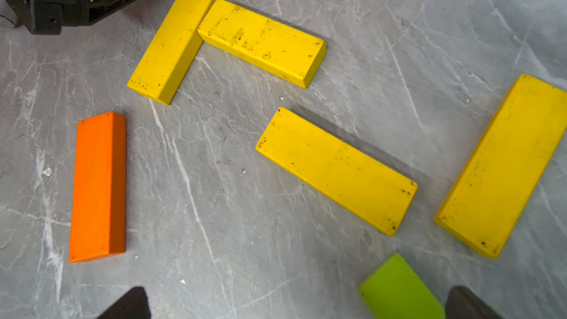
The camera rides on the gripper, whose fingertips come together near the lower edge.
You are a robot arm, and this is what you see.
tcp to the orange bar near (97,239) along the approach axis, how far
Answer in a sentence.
The forward distance from the fingertips along the gripper's axis to the orange bar near (97,239) is 76 mm.
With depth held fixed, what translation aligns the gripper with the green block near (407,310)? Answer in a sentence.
The gripper is lined up with the green block near (407,310) once it moves 53 mm right and 51 mm down.
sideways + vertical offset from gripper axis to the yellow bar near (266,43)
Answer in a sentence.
It's 23 mm left and 46 mm up in the gripper's frame.
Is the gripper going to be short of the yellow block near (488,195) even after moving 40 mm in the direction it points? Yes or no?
yes
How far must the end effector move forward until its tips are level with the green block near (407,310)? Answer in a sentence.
The forward distance from the fingertips along the gripper's axis to the green block near (407,310) is 33 mm.
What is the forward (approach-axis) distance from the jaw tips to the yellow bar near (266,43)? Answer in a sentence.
Along the tool axis, the yellow bar near (266,43) sits beyond the tool tip by 144 mm.
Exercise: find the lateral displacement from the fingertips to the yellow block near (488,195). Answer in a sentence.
Relative to the jaws, the side-to-side position of the yellow block near (488,195) is 96 mm right.
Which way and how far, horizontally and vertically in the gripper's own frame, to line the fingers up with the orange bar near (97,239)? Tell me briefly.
Go 124 mm left and 51 mm down.
